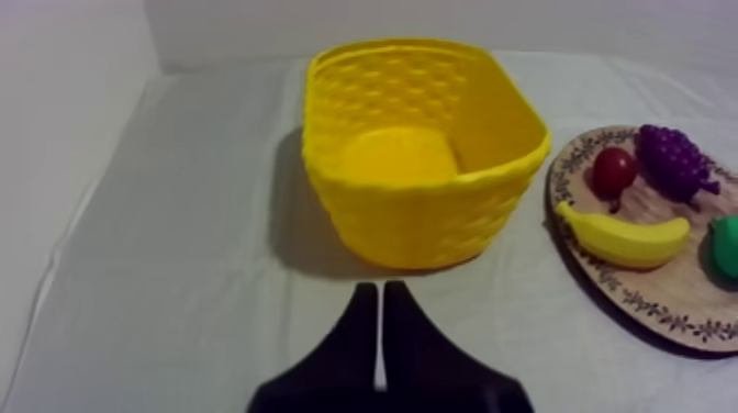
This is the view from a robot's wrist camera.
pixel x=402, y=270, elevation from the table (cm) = 0.0
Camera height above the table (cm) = 29.8
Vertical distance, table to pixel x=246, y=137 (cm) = 0.0
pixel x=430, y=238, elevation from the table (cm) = 5.2
